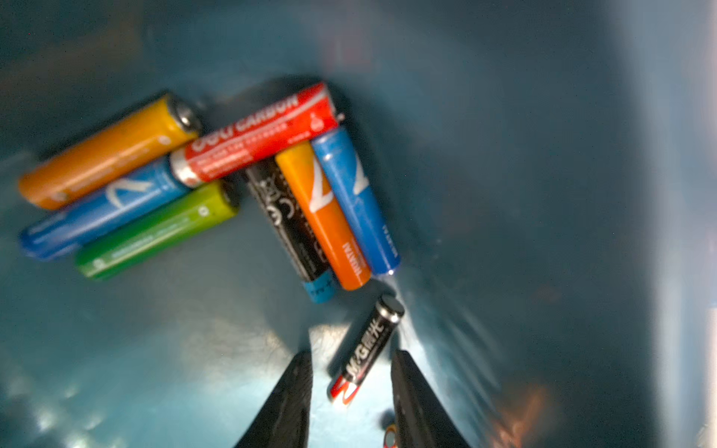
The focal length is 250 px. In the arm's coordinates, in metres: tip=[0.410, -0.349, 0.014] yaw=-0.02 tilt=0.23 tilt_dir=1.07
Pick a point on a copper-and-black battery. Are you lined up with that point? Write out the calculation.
Copper-and-black battery: at (387, 313)
Going straight down, the gripper lands at: (355, 363)
Error right in the image ~ 0.011 m
Error up in the image ~ 0.021 m
Image right, in the arm's axes = (cos(yaw), sin(yaw)) = (cos(-0.02), sin(-0.02)) = (1.000, -0.020)
Image up, in the arm's axes = (-sin(yaw), cos(yaw)) = (0.020, 1.000)
Move = error right * image right + error up * image up = 0.011 * (1.000, -0.020) + 0.021 * (0.020, 1.000) = (0.011, 0.021) m
Target = tip + move = (0.410, -0.349) + (0.011, 0.021) = (0.421, -0.328) m
Distance to move = sqrt(0.011**2 + 0.021**2) = 0.024 m
Lined up (within 0.02 m)? 0.024 >= 0.02, so no
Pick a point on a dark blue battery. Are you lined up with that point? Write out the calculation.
Dark blue battery: at (337, 156)
Going straight down, the gripper lands at: (355, 363)
Error right in the image ~ -0.005 m
Error up in the image ~ 0.072 m
Image right, in the arm's axes = (cos(yaw), sin(yaw)) = (cos(-0.02), sin(-0.02)) = (1.000, -0.020)
Image up, in the arm's axes = (-sin(yaw), cos(yaw)) = (0.020, 1.000)
Move = error right * image right + error up * image up = -0.005 * (1.000, -0.020) + 0.072 * (0.020, 1.000) = (-0.004, 0.072) m
Target = tip + move = (0.410, -0.349) + (-0.004, 0.072) = (0.406, -0.277) m
Distance to move = sqrt((-0.004)**2 + 0.072**2) = 0.072 m
Lined up (within 0.02 m)? 0.072 >= 0.02, so no
